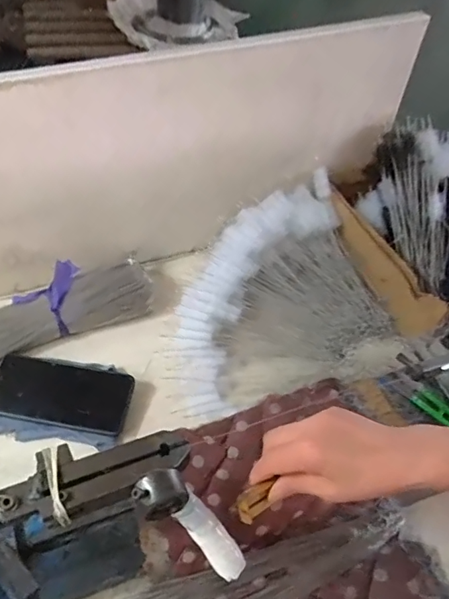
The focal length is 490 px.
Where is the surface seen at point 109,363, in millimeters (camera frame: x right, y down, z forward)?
(-144, 81, 603)

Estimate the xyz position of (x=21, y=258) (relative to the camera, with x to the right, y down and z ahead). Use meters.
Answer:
(-0.270, -0.054, 0.648)

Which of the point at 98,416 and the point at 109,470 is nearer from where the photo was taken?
the point at 109,470

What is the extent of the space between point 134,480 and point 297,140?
1.822 ft

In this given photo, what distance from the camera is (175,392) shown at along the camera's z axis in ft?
1.901

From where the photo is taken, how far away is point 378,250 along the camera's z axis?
25.89 inches

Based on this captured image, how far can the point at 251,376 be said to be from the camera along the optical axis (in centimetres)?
61.0

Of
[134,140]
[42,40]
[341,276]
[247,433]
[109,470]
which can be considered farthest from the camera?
[42,40]

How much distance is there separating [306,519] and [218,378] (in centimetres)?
19.4

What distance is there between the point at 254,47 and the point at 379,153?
249 millimetres

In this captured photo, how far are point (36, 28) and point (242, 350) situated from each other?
2.520 metres

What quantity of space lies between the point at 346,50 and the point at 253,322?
344 mm

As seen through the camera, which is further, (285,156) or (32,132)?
(285,156)

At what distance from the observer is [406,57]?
2.278 feet

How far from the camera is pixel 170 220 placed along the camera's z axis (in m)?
0.711

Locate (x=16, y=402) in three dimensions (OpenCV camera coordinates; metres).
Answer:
(-0.236, 0.117, 0.532)

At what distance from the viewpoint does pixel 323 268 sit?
69.2 cm

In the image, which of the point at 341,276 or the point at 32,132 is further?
the point at 341,276

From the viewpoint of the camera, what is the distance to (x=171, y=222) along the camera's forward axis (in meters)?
0.713

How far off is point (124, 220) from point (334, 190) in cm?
28.8

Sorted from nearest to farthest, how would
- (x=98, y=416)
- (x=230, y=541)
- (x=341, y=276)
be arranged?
1. (x=230, y=541)
2. (x=98, y=416)
3. (x=341, y=276)

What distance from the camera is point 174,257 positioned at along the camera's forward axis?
2.369 feet

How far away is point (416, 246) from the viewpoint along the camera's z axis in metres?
0.727
